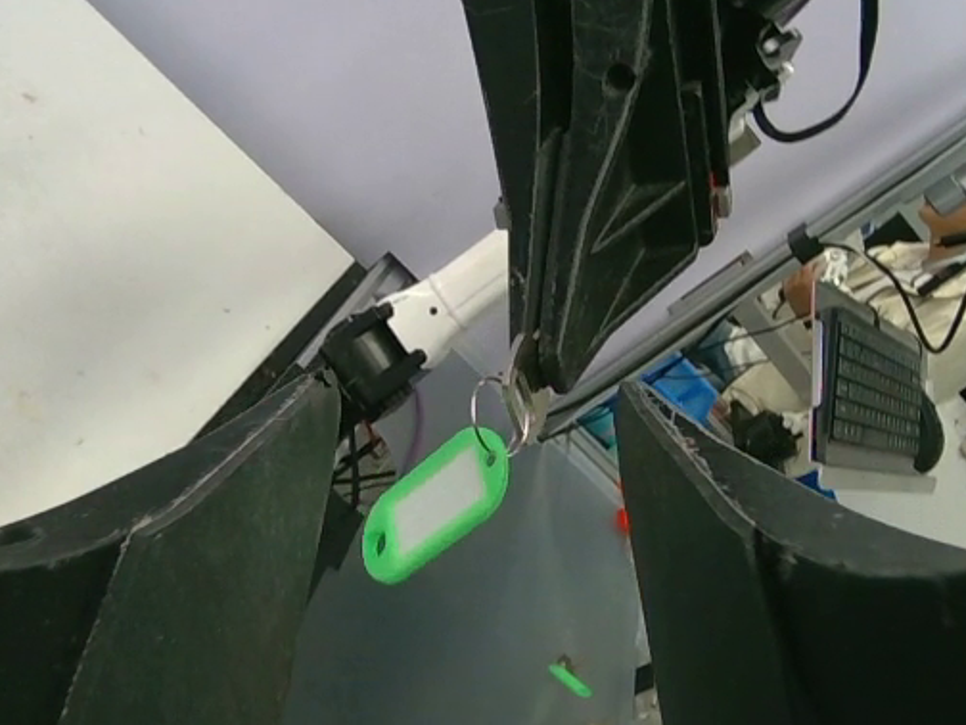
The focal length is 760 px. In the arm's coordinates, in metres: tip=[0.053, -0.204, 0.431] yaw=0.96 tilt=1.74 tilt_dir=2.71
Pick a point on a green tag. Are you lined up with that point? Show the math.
Green tag: at (453, 490)
Going straight down, the gripper lands: below the image
Offset right in the image: about 0.017 m
Offset up in the image: about 0.000 m
Image right, in the arm's axes = (cos(yaw), sin(yaw)) = (cos(0.96), sin(0.96)) = (0.574, 0.819)
Image up, in the arm's axes = (-sin(yaw), cos(yaw)) = (-0.819, 0.574)
Move = offset right * image right + offset up * image up = 0.017 * (0.574, 0.819) + 0.000 * (-0.819, 0.574) = (0.010, 0.014) m
Goal = tip + move = (0.053, -0.204) + (0.010, 0.014) = (0.063, -0.190) m
Length of the move = sqrt(0.010^2 + 0.014^2) = 0.017 m
Lined up (within 0.02 m)? 0.017 < 0.02, so yes
